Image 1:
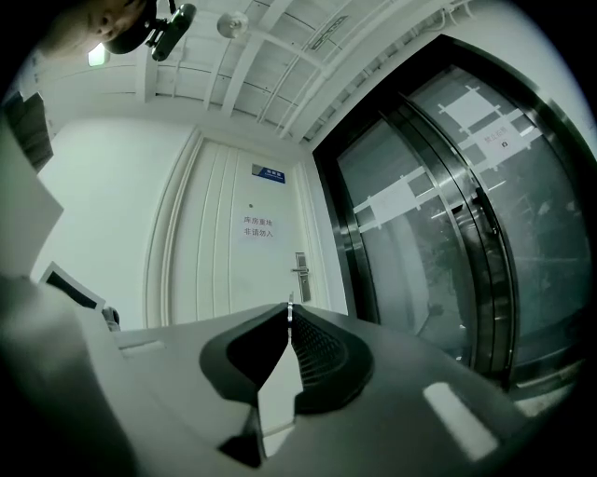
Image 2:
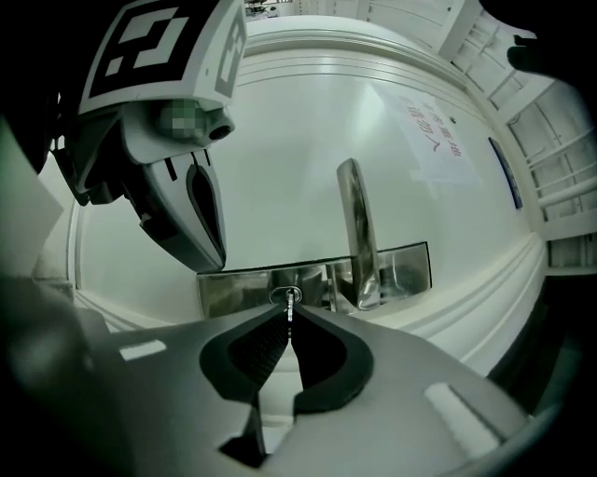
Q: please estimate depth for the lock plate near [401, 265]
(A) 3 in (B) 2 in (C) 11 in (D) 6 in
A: (D) 6 in
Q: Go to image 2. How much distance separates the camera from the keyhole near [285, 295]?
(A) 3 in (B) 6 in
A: (B) 6 in
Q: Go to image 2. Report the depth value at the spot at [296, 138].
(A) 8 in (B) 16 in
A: (A) 8 in
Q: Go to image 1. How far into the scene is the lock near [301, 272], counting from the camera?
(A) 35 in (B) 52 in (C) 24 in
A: (A) 35 in
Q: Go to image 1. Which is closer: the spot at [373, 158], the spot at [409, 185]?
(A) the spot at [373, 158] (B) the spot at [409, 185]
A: (B) the spot at [409, 185]
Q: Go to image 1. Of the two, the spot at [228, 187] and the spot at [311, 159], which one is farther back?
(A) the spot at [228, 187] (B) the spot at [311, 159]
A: (B) the spot at [311, 159]
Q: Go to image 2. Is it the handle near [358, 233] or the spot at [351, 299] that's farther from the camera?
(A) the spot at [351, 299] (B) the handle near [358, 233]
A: (A) the spot at [351, 299]
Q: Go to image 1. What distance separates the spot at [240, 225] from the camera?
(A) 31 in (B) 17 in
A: (A) 31 in
